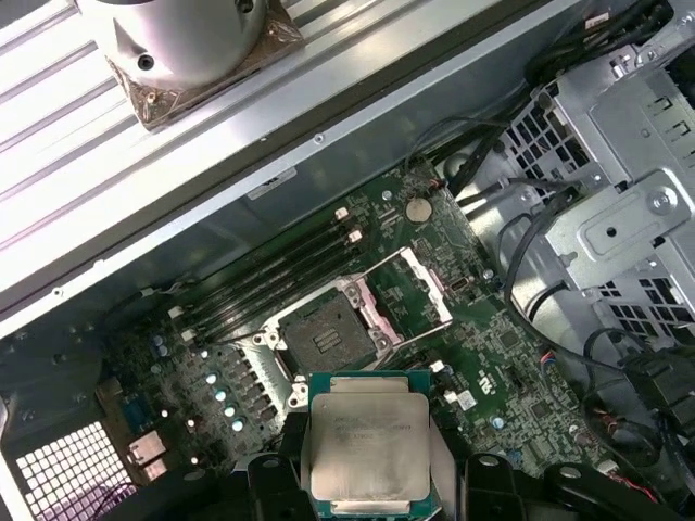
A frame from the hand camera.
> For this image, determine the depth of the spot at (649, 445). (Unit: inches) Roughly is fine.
It's about 12 inches away.
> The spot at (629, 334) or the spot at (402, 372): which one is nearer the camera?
It's the spot at (402, 372).
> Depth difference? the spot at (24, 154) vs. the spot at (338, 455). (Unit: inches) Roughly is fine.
Something like 9 inches.
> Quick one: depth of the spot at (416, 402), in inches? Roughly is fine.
It's roughly 6 inches from the lens.
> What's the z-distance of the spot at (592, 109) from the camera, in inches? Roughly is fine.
Approximately 10 inches.
